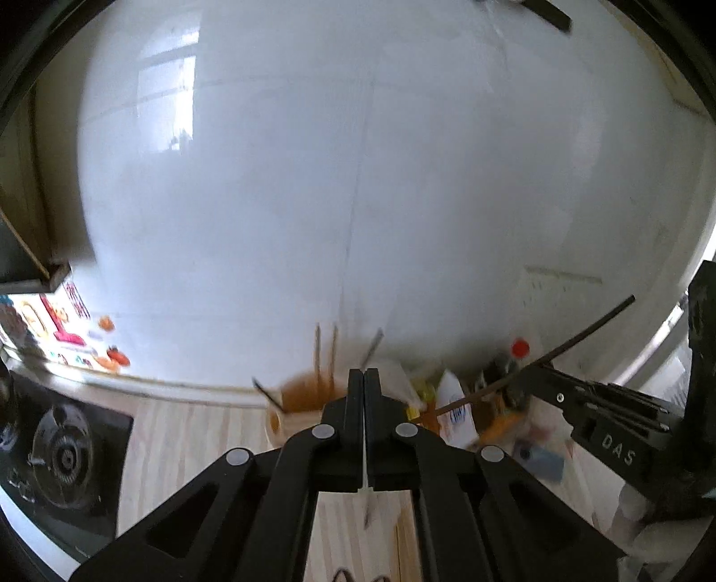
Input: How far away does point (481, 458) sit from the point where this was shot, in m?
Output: 0.066
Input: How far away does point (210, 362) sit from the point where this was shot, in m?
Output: 0.383
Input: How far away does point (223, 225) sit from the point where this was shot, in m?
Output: 0.244
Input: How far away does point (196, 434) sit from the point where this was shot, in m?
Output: 0.393
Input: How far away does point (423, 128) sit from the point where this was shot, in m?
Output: 0.203
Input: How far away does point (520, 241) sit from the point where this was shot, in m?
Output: 0.293
